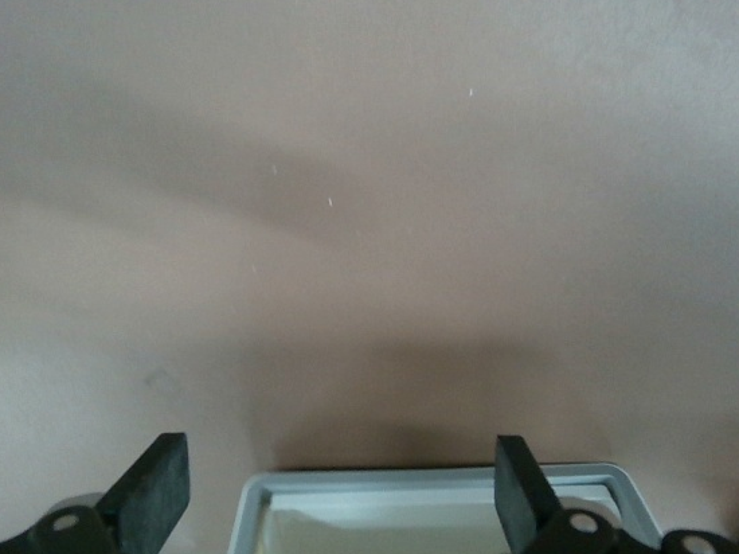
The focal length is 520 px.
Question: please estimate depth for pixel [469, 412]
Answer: 0.372 metres

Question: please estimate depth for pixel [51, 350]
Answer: 0.355 metres

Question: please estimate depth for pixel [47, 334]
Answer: 0.349 metres

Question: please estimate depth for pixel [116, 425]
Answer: 0.388 metres

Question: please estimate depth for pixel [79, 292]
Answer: 0.331 metres

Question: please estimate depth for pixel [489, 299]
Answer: 0.324 metres

